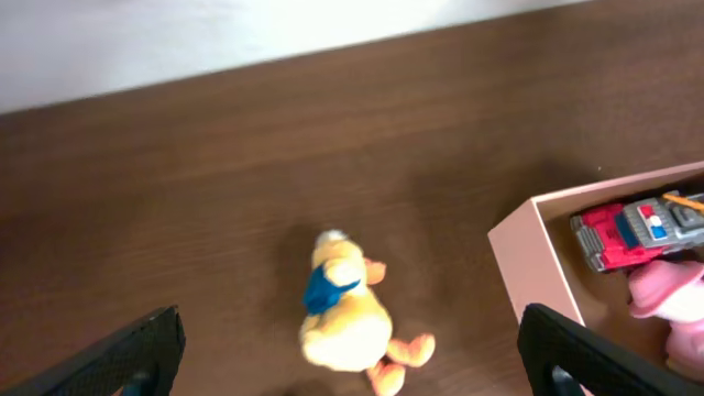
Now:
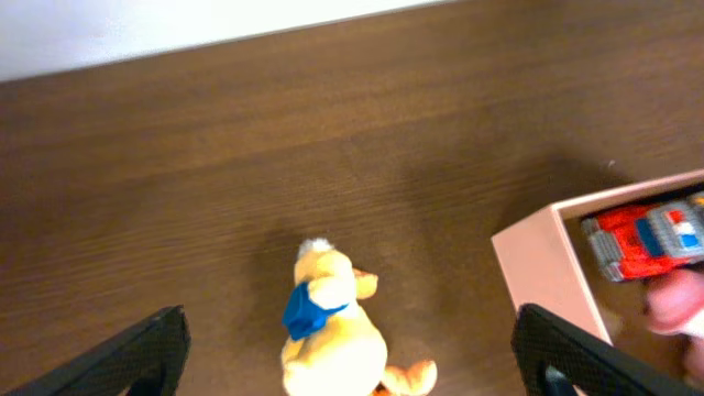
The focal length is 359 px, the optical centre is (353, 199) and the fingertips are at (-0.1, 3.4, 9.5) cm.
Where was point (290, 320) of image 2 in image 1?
[309, 299]
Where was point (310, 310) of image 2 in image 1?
[326, 289]
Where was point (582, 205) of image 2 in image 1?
[562, 199]
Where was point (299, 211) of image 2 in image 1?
[317, 210]
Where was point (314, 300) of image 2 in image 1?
[329, 278]
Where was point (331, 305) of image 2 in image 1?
[345, 281]
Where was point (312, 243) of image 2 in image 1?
[328, 234]
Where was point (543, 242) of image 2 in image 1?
[526, 231]
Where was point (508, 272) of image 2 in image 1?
[501, 263]
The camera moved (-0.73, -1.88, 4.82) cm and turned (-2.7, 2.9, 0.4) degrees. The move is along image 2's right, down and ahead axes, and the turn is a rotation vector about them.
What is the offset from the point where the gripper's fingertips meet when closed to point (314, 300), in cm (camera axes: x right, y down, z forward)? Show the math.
In image 1: (329, 278)
Lens distortion: small
With the camera's turn undone = (329, 278) rotated by (2.7, -2.9, -0.4) degrees = (311, 261)
Parallax in y = 261 - 300 = -39 px
Pixels from centre = 261 - 199 = 62 px
Depth = (focal length × move down - pixels from centre × move ahead) / parallax = (359 × (-1.88) - 62 × 4.82) / (-39) = (-674.92 - 298.84) / (-39) = -973.76 / (-39) = 25.0 cm
Right of the camera = (x - centre x) × depth / focal length = (314 - 353) × 25.0 / 359 = -2.7 cm
Down from the camera = (y - centre y) × depth / focal length = (300 - 199) × 25.0 / 359 = 7.0 cm
From the fingertips = (right, down, depth) - fingertips = (-2.7, 7.0, 25.0) - (-0.1, 3.4, 9.5) = (-2.6, 3.6, 15.5) cm
If I closed now, would that point be between the fingertips? no
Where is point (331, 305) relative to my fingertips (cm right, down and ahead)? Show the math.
In image 1: (345, 281)
Lens distortion: small
With the camera's turn undone = (345, 281) rotated by (2.7, -2.9, -0.4) degrees = (327, 264)
Parallax in y = 264 - 305 = -41 px
Pixels from centre = 264 - 199 = 65 px
Depth = (focal length × move down - pixels from centre × move ahead) / parallax = (359 × (-1.88) - 65 × 4.82) / (-41) = (-674.92 - 313.3) / (-41) = -988.22 / (-41) = 24.1 cm
Right of the camera = (x - centre x) × depth / focal length = (331 - 353) × 24.1 / 359 = -1.5 cm
Down from the camera = (y - centre y) × depth / focal length = (305 - 199) × 24.1 / 359 = 7.1 cm
From the fingertips = (right, down, depth) - fingertips = (-1.5, 7.1, 24.1) - (-0.1, 3.4, 9.5) = (-1.4, 3.7, 14.6) cm
If I closed now, would that point be between the fingertips? no
